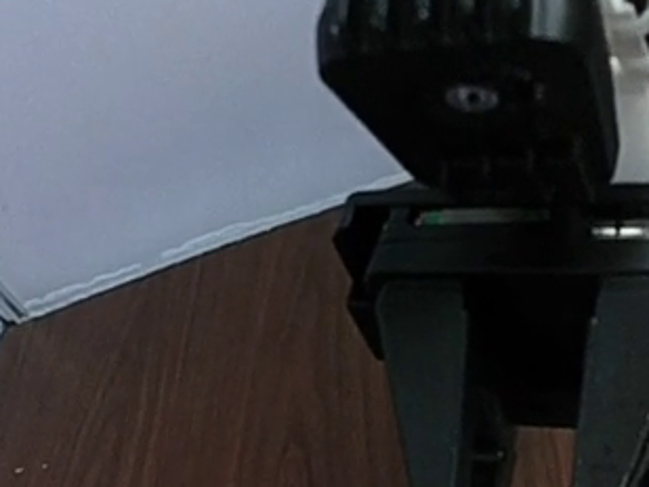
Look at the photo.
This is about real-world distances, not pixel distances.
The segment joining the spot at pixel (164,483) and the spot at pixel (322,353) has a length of 6.1 inches.
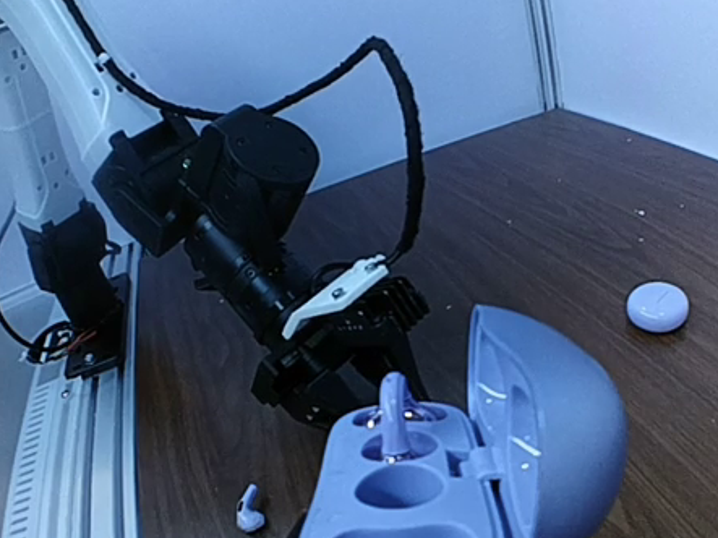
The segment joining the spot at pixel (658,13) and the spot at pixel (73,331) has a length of 32.3 inches.
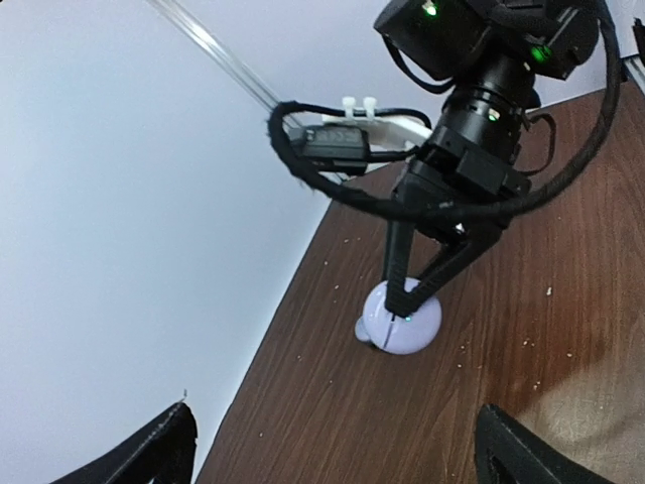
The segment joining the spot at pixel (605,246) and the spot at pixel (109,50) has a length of 35.9 inches.
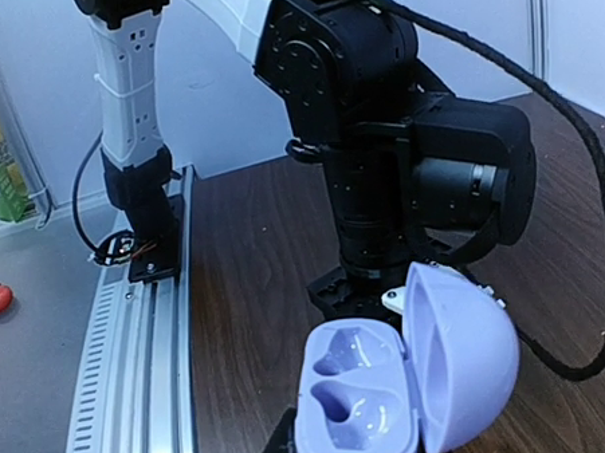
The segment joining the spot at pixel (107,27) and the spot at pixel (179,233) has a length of 12.2 inches.
